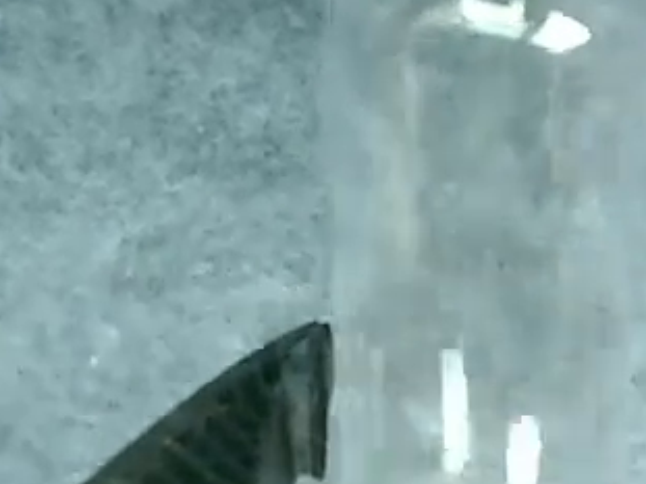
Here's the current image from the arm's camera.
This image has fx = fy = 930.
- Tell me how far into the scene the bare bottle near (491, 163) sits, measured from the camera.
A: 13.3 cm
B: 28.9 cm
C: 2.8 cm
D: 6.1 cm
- A
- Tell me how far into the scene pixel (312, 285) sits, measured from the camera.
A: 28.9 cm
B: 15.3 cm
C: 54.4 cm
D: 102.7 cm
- B
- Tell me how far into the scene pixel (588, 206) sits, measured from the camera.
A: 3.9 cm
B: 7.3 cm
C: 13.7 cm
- C
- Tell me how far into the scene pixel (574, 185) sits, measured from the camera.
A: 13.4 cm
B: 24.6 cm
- A
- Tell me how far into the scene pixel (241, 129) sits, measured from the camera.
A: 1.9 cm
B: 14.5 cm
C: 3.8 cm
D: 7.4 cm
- B
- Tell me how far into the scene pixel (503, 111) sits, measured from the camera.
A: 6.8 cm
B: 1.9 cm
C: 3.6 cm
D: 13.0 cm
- D
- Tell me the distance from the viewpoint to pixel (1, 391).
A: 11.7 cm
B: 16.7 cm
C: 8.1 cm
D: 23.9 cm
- B
